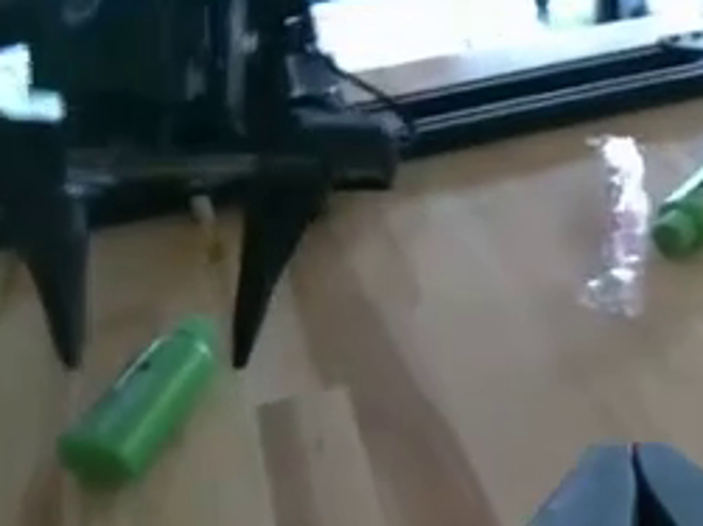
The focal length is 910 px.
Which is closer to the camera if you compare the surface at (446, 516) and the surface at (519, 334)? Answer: the surface at (446, 516)
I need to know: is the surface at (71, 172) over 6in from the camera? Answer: yep
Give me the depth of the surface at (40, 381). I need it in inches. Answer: 20.2in
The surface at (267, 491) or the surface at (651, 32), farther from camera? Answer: the surface at (651, 32)
